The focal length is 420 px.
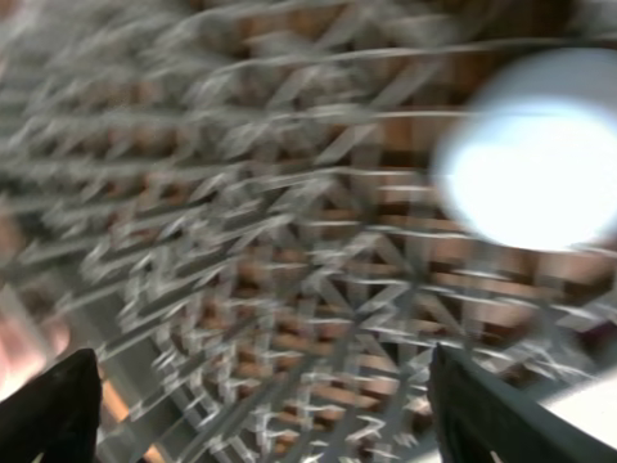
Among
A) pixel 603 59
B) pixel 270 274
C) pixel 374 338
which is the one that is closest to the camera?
pixel 603 59

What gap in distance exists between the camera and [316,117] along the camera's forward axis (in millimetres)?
293

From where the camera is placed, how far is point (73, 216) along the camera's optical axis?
41.2 centimetres

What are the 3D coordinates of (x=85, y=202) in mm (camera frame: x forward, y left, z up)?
(401, 225, 29)

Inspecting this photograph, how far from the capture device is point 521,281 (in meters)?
0.276

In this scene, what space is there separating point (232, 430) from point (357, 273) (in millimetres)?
145

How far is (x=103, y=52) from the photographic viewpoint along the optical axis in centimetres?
35.3

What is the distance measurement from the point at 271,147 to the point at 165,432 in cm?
27.4

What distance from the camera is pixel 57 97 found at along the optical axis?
1.268 feet

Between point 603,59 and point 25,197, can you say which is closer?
point 603,59

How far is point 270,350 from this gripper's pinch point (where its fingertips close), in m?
0.272

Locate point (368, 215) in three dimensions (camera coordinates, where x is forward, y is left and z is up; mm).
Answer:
(298, -41, 11)

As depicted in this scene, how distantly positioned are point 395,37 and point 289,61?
0.072m

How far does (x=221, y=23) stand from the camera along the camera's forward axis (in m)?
0.303

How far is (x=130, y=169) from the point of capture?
0.375 meters

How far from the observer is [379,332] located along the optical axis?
1.017 ft

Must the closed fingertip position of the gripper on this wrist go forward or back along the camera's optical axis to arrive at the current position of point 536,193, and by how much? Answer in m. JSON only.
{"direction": "forward", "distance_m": 0.055}

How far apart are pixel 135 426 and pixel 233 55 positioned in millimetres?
321

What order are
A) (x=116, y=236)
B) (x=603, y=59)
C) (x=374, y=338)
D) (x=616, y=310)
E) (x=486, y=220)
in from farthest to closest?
1. (x=116, y=236)
2. (x=374, y=338)
3. (x=616, y=310)
4. (x=603, y=59)
5. (x=486, y=220)

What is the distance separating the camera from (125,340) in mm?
392

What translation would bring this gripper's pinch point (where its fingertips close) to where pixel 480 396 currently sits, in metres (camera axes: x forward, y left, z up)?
(-0.012, -0.042, 0.003)

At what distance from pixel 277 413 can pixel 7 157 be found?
38.6 centimetres

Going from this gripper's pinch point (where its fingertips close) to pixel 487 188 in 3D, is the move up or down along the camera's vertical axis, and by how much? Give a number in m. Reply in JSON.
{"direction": "up", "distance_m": 0.050}

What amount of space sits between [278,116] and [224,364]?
229mm

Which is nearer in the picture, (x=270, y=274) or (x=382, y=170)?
(x=382, y=170)

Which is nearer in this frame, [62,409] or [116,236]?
[62,409]

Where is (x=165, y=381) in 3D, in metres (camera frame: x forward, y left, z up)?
(0.396, 0.140, -0.146)
